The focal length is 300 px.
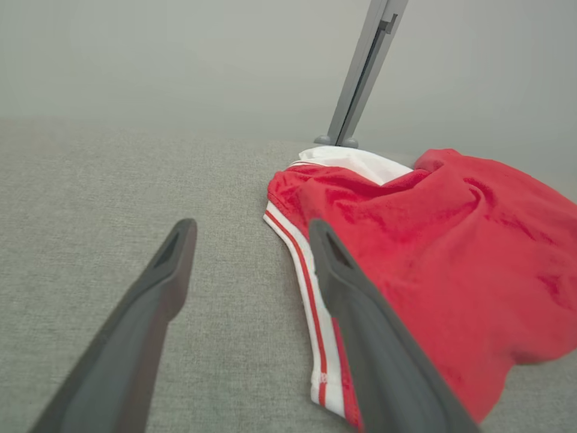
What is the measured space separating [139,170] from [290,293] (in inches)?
7.74

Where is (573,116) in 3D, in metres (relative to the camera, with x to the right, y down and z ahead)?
(0.687, -0.241, 0.732)

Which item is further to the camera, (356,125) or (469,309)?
(356,125)

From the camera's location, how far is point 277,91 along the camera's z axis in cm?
62.8

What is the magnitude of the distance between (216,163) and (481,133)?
71.5cm

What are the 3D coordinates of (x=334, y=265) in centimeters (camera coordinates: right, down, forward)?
(1.3, 1.4, 8.7)

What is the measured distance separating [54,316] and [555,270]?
0.378 metres

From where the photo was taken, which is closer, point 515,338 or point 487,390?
point 487,390

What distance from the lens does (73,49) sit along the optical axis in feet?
1.728

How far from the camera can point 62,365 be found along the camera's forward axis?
0.497 ft

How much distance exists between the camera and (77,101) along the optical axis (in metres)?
0.596

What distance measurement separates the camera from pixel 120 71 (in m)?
0.565

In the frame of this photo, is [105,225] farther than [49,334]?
Yes

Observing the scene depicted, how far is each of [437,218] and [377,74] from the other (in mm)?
478

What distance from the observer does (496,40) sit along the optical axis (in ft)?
1.978

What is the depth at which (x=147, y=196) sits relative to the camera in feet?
0.846

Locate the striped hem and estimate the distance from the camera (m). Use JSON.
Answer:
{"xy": [307, 283], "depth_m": 0.207}

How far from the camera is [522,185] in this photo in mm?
373
